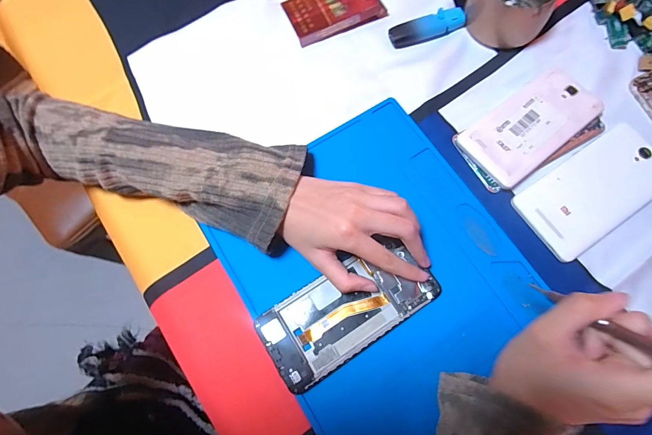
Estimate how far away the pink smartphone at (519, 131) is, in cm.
33.3
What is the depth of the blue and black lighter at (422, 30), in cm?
37.1
